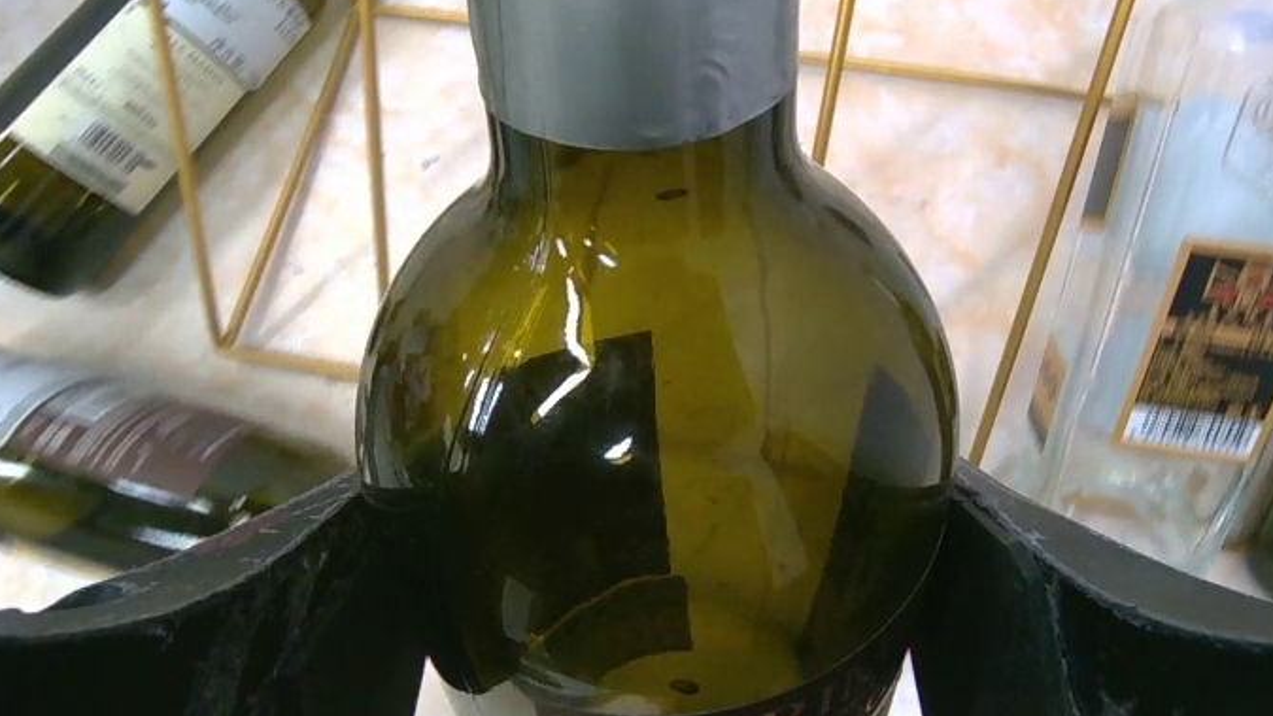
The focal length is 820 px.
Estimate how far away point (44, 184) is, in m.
0.347
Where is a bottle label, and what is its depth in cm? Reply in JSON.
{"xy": [1249, 299], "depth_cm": 23.6}
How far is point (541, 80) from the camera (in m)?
0.064
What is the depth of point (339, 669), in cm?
9.0
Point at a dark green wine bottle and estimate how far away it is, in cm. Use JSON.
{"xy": [53, 460], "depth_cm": 29.8}
